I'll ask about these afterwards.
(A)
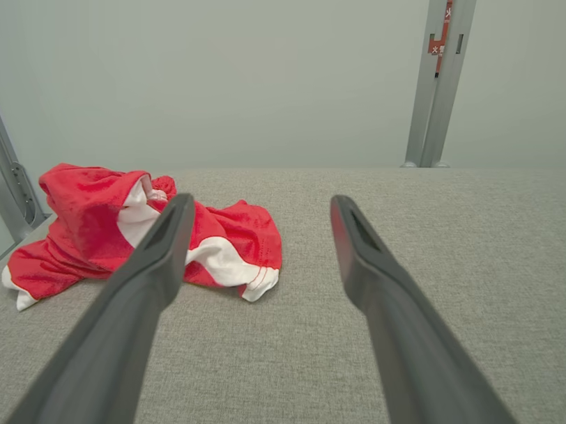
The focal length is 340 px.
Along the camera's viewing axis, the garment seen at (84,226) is 25cm out.
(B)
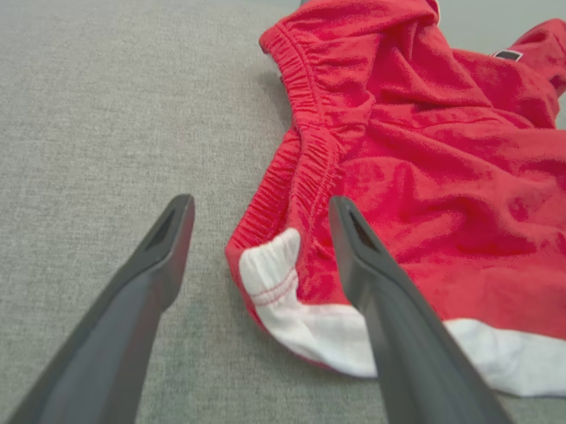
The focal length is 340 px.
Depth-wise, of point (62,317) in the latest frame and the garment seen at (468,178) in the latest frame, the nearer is point (62,317) in the latest frame.
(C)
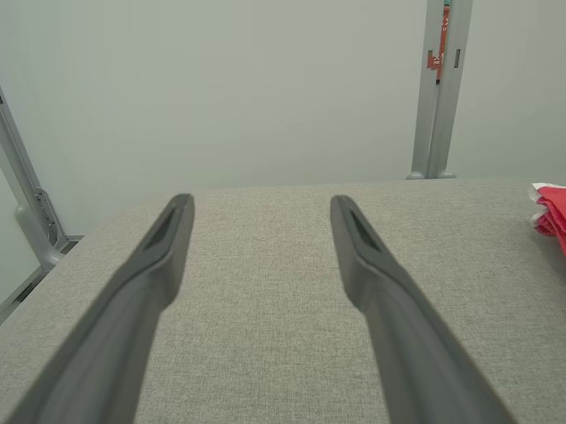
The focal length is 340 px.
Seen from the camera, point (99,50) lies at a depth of 68cm.
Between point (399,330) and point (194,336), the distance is 24cm.
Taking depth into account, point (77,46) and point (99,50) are 5cm apart.
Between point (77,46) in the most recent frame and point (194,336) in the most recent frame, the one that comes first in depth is point (194,336) in the most recent frame.
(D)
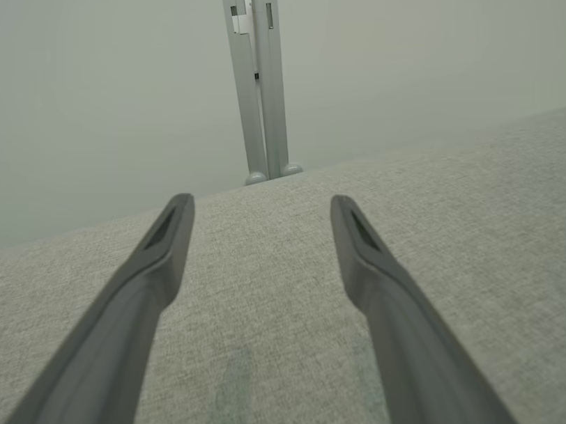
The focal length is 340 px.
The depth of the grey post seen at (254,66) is 52cm.
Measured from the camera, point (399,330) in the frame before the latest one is 7cm away.
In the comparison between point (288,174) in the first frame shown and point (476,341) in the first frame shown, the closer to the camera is point (476,341) in the first frame shown.
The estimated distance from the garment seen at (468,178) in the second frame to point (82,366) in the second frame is 18cm.
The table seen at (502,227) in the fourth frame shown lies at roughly 19cm from the camera.
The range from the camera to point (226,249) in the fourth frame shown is 20cm.
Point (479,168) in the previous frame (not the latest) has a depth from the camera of 80cm.
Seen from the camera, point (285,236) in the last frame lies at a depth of 20cm.
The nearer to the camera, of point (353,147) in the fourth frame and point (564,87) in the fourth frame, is point (353,147) in the fourth frame.
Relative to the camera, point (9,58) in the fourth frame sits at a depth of 39cm.
